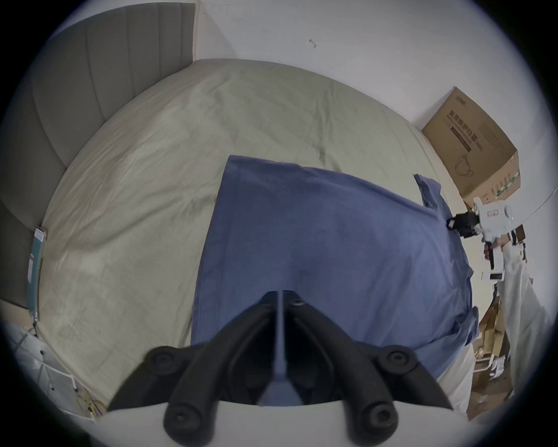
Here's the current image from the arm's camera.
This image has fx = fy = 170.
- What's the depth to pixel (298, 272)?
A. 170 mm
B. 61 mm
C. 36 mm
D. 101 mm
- A
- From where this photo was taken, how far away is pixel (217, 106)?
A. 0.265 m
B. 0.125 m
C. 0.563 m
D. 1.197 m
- A
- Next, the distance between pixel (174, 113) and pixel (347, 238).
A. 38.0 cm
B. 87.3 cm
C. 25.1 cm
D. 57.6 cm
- A
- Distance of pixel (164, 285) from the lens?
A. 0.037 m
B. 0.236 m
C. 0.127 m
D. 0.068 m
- C
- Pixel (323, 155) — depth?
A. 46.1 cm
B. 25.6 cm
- B
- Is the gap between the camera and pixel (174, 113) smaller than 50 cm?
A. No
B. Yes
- B
